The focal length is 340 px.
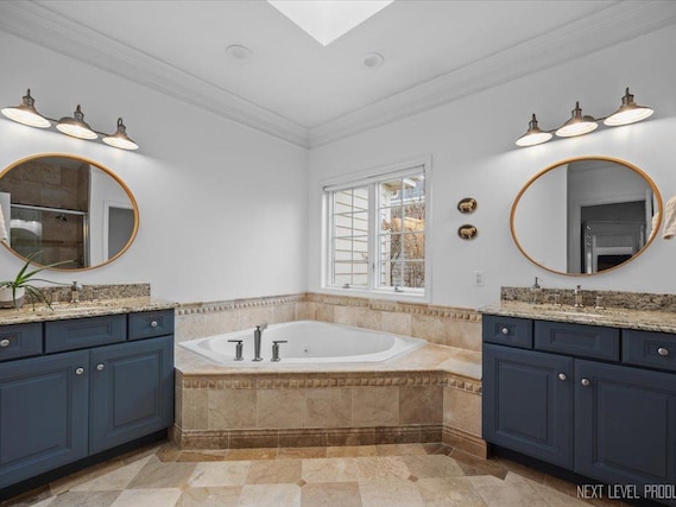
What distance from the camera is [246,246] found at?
334 centimetres

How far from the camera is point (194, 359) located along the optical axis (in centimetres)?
247

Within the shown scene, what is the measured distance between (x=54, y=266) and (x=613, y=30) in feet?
12.8

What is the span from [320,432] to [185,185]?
2213 millimetres

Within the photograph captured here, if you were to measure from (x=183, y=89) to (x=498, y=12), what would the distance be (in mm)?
2394

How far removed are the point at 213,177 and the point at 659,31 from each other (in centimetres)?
330

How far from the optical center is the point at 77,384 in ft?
6.20

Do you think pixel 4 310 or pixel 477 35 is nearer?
pixel 4 310

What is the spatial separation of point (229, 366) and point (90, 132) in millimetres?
1827

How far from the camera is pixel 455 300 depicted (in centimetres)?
284

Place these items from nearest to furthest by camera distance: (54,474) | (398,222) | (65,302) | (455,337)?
(54,474) < (65,302) < (455,337) < (398,222)

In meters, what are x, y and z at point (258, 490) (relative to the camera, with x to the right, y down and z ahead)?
(-0.42, 1.26, 1.81)

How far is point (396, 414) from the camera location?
2.27 meters

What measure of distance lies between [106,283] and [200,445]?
51.8 inches

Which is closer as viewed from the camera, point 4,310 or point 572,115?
point 4,310

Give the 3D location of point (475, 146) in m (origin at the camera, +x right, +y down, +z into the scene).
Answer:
(1.12, -0.87, 2.76)

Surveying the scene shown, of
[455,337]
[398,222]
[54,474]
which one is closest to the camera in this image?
[54,474]

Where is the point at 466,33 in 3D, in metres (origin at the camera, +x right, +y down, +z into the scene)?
(0.86, -1.47, 2.28)

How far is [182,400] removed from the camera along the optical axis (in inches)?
87.6

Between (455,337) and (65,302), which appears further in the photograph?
(455,337)

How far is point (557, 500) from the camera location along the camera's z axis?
1751mm

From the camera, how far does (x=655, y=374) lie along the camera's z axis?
1.60 meters

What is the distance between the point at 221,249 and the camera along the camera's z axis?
3.14m
